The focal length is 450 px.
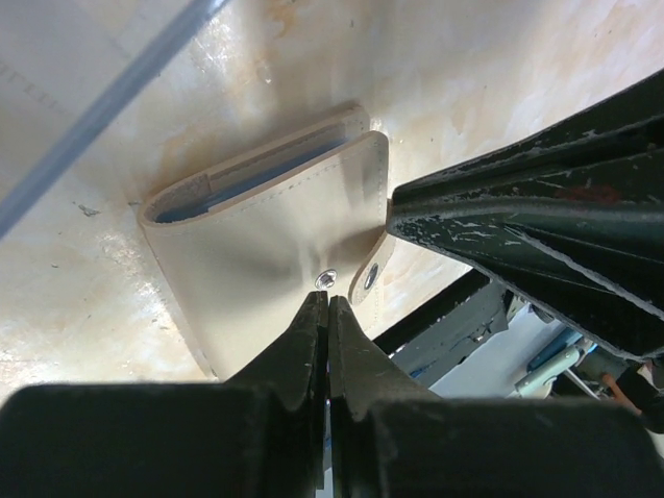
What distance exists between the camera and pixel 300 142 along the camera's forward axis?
14.0cm

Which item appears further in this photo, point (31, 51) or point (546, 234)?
point (546, 234)

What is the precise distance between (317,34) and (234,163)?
4.2 centimetres

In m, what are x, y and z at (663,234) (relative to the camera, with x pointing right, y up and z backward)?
(0.074, 0.003, -0.101)

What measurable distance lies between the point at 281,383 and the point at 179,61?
0.077m

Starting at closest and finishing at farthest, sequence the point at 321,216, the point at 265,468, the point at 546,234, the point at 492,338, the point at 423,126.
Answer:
the point at 265,468, the point at 546,234, the point at 321,216, the point at 423,126, the point at 492,338

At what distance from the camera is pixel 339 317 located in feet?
0.384

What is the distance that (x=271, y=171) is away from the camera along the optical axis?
0.454 feet

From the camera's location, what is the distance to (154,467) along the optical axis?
0.096ft

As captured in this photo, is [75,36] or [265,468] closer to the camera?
[265,468]

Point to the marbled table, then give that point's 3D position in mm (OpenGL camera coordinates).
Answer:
(2, 344), at (-90, -26, -121)

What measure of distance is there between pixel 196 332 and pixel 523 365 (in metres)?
0.633

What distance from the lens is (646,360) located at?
0.123 metres

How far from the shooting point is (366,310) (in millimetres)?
248

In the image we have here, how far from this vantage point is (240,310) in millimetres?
151

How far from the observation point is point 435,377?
0.408 m

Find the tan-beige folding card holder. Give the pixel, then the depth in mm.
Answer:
(264, 233), 132 mm

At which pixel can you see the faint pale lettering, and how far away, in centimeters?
(6, 69), 8.5 centimeters

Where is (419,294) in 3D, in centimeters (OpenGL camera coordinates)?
(5.4, -2.8, -28.0)

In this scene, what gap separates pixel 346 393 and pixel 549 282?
0.278ft
